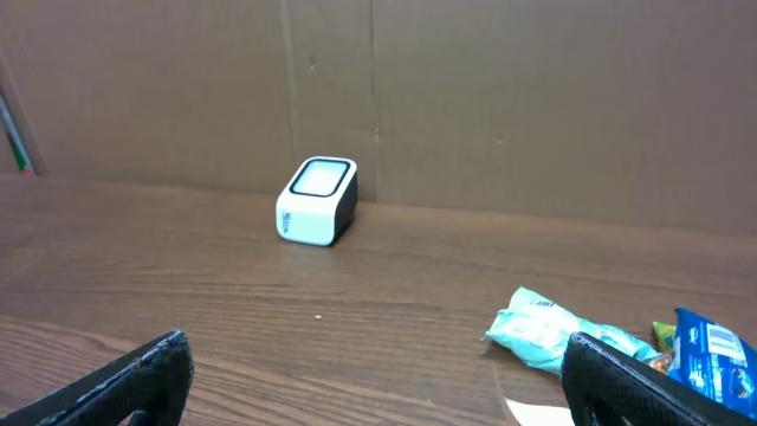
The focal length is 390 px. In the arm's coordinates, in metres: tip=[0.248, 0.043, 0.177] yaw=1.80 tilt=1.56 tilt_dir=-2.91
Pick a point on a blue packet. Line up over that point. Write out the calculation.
Blue packet: at (713, 366)
Where the gripper would land: below the image
Offset right in the image ≈ 0.207 m
Offset up in the image ≈ 0.104 m
Image right, in the arm's axes = (cos(yaw), sin(yaw)) = (cos(1.80), sin(1.80)) = (-0.227, 0.974)
Image up, in the arm's axes = (-sin(yaw), cos(yaw)) = (-0.974, -0.227)
Move = offset right * image right + offset up * image up = 0.207 * (-0.227, 0.974) + 0.104 * (-0.974, -0.227) = (-0.148, 0.178) m
Target = tip + move = (0.248, 0.043) + (-0.148, 0.178) = (0.100, 0.221) m
Distance to move = sqrt((-0.148)^2 + 0.178^2) = 0.231 m
Lined up before the move (within 0.02 m)? 0.231 >= 0.02, so no
